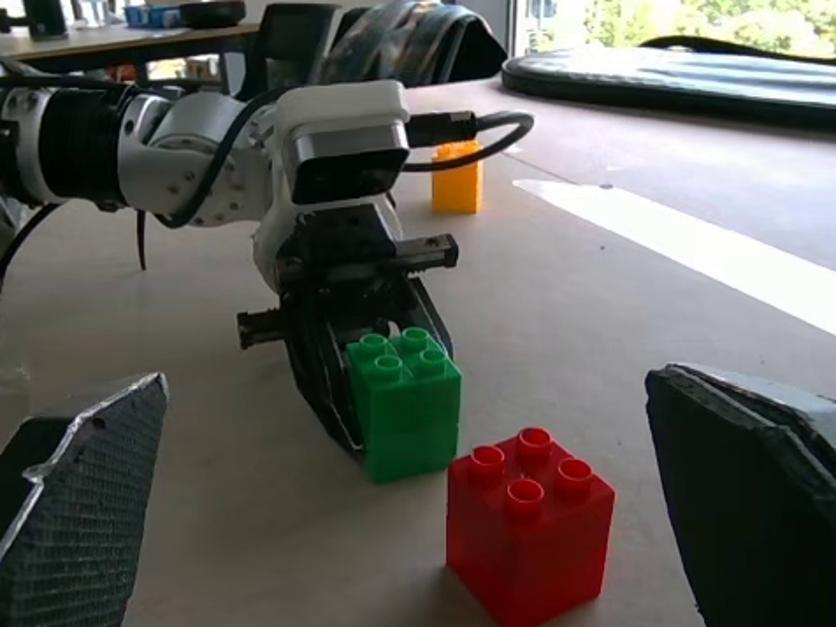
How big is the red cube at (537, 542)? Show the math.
Actual span ≈ 4.7 cm
Edge pixels: (489, 445), (571, 610)
Span in the image = √((571 - 489)² + (610 - 445)²) = 184 px
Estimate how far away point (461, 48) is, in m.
1.00
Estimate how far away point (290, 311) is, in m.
0.27
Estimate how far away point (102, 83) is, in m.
0.35
